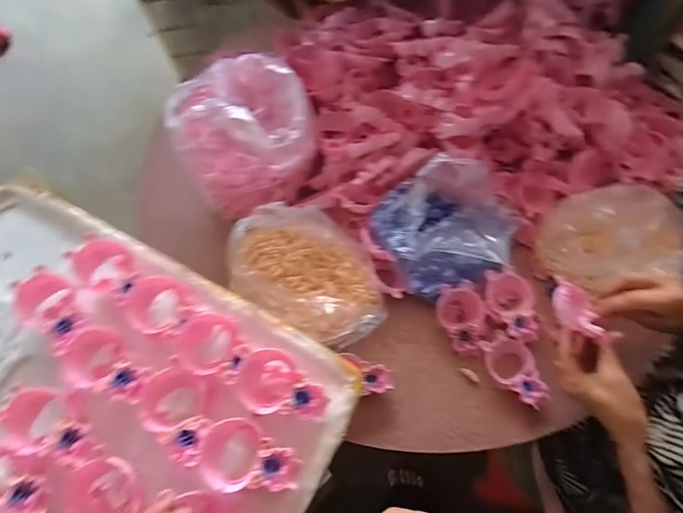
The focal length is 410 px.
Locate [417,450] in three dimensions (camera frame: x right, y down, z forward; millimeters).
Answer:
(97, 246, 517)

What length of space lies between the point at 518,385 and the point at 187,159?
1.849 ft

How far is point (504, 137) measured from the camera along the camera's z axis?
0.67 meters

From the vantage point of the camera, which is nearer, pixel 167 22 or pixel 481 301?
pixel 481 301

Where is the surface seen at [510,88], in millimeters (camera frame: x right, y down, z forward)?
(245, -243, 590)

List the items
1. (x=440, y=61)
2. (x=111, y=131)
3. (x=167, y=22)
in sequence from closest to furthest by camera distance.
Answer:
(x=440, y=61) → (x=167, y=22) → (x=111, y=131)

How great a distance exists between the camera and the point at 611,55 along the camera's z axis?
0.63 m

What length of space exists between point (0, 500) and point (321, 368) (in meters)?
0.33

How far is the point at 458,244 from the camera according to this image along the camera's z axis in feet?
1.73

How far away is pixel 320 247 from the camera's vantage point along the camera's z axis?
600 mm

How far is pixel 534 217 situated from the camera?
0.64m

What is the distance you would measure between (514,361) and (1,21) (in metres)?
2.68

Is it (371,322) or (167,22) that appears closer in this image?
(371,322)

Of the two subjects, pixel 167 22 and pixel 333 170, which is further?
pixel 167 22

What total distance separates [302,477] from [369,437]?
14.9cm

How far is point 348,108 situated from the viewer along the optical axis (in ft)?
2.19

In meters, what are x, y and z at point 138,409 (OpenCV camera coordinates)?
(-0.201, 0.152, 0.405)

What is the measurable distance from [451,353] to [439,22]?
498 mm

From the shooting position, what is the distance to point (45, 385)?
0.43 meters

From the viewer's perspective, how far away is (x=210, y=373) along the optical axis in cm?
40.7

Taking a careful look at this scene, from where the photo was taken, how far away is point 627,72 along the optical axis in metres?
0.65

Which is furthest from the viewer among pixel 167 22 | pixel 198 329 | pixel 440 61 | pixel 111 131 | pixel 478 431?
pixel 111 131

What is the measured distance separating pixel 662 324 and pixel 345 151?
1.544 feet
